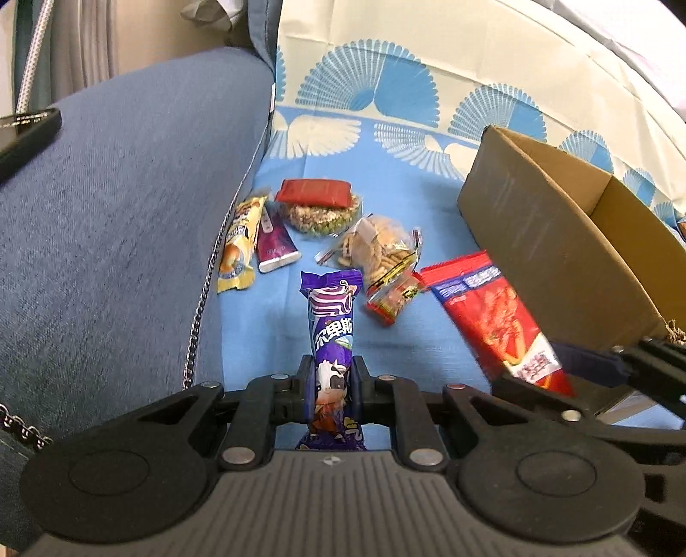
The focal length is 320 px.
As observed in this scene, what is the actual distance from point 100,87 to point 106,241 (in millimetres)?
181

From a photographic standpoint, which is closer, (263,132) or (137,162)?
(137,162)

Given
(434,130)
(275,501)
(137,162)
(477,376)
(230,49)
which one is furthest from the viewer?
(434,130)

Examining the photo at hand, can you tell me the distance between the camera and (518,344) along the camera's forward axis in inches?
6.07

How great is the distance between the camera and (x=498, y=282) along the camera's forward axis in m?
0.18

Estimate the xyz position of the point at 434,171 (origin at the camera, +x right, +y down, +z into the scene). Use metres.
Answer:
(0.171, -0.198, 0.503)

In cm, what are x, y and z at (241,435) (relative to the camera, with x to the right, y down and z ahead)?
(-2.2, 3.5, 6.6)

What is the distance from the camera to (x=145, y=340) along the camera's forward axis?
0.13 m

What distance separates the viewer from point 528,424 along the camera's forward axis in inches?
2.51

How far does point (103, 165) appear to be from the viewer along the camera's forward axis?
0.11 metres

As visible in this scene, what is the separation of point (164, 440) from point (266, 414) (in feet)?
0.09

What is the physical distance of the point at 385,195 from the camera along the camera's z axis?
41.9cm

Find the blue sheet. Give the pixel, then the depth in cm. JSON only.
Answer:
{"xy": [386, 180], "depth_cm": 45.2}

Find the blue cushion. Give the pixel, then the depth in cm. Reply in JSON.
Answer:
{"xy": [120, 214], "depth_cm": 11.5}

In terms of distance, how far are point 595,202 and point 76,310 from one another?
648 mm

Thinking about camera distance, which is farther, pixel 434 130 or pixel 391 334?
pixel 434 130

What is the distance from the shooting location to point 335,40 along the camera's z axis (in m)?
0.46

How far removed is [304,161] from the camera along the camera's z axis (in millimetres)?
463

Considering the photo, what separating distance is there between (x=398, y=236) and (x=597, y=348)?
19.3 cm
